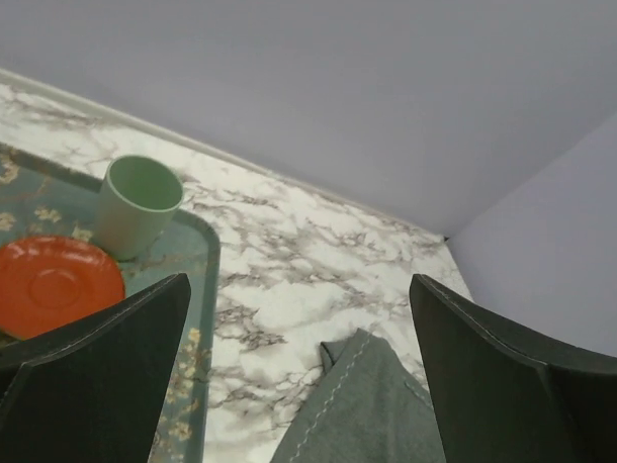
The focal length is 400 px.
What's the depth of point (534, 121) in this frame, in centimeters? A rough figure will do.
Approximately 79 centimeters.
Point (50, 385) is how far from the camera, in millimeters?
About 74 millimeters.
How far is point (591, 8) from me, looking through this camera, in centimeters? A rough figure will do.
Depth: 62 centimeters.
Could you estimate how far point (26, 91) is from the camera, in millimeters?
Somewhere near 533 millimeters.
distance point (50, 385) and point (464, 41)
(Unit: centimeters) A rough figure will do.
~71 centimeters
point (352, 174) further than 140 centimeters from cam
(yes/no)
No
